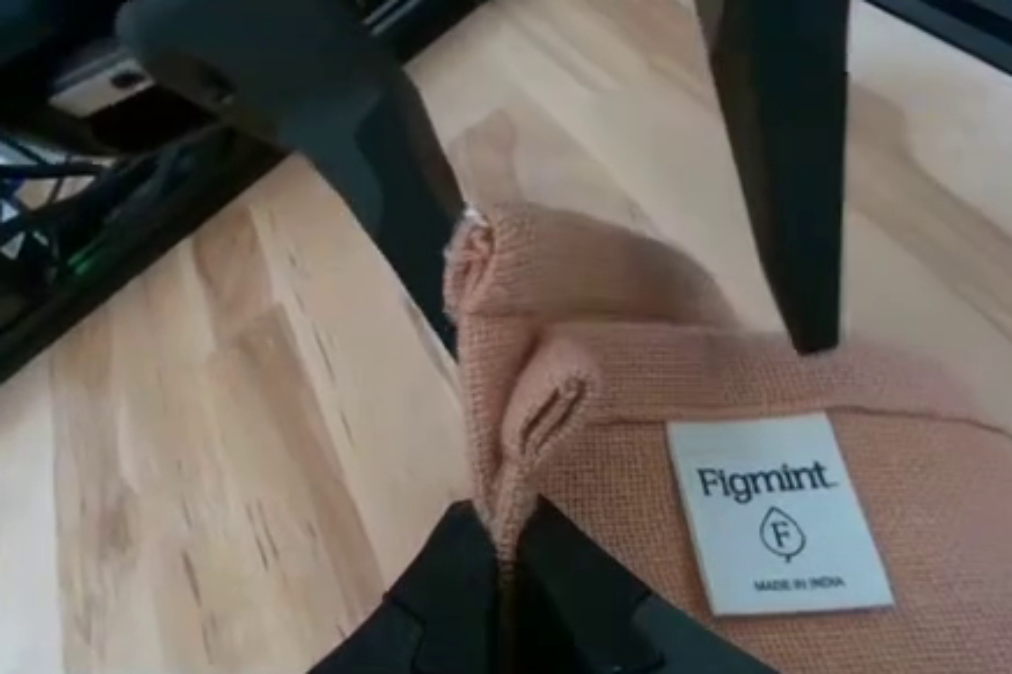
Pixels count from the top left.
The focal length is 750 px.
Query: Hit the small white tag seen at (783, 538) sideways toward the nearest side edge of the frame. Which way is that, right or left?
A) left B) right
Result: B)
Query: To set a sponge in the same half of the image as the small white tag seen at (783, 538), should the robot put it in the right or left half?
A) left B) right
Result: B)
